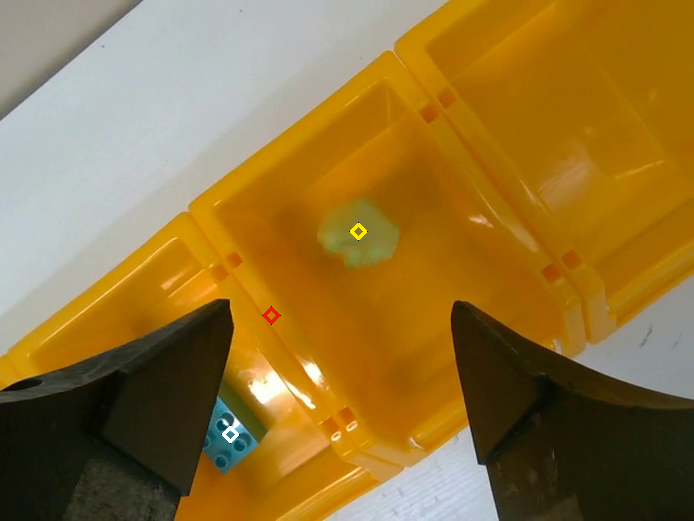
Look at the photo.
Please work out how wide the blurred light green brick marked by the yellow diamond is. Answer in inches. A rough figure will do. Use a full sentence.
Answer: In reality, the blurred light green brick marked by the yellow diamond is 2 inches wide.
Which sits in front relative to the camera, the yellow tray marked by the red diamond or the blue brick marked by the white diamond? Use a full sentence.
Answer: Of the yellow tray marked by the red diamond and the blue brick marked by the white diamond, the one in front from the camera's view is the yellow tray.
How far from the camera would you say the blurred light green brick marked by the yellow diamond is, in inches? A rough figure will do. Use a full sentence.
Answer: The range from the camera to the blurred light green brick marked by the yellow diamond is 10 inches.
